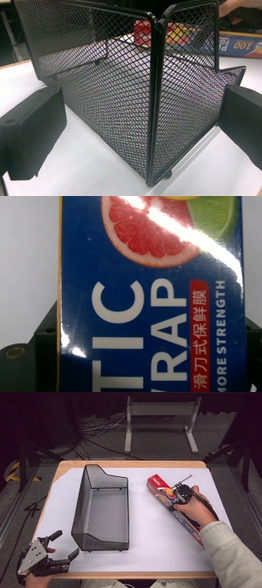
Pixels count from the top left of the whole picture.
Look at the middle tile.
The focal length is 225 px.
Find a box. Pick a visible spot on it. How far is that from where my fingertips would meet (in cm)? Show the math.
Where the fingertips would meet: pixel (134, 310), depth ≈ 11.2 cm
Box: pixel (152, 272), depth ≈ 5.7 cm
Forward = object depth - fingertip depth = 5.7 - 11.2 = -5.5 cm
Right of the fingertips ≈ 0.0 cm
Down from the fingertips ≈ -1.3 cm
Total distance = √(forward² + right² + down²) = √((-5.5)² + 0.0² + (-1.3)²) = 5.7 cm
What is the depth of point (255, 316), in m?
0.131
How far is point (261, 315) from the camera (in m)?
0.131
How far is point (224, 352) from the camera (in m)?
0.056
